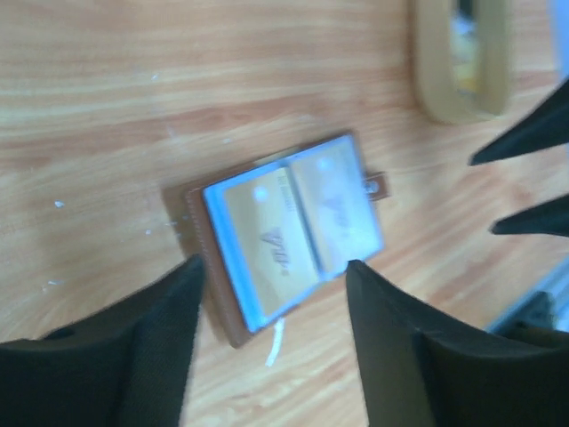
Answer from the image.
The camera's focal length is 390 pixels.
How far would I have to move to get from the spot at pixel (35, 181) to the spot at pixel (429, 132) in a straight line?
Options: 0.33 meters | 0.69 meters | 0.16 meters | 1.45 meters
0.33 meters
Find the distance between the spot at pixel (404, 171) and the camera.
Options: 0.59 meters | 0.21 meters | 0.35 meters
0.35 meters
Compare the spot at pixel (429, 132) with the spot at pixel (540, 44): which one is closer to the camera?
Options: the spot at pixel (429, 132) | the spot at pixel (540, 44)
the spot at pixel (429, 132)
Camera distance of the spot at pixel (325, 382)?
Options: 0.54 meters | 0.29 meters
0.29 meters
